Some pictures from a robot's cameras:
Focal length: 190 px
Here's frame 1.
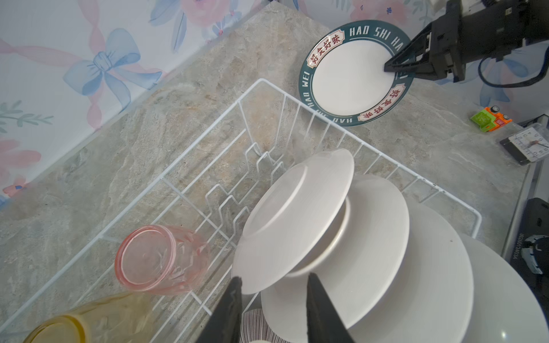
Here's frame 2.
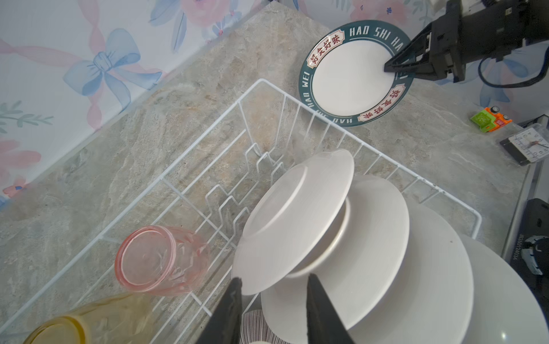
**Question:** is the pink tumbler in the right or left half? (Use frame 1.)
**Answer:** Left.

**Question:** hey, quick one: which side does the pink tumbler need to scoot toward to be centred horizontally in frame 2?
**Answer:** Right.

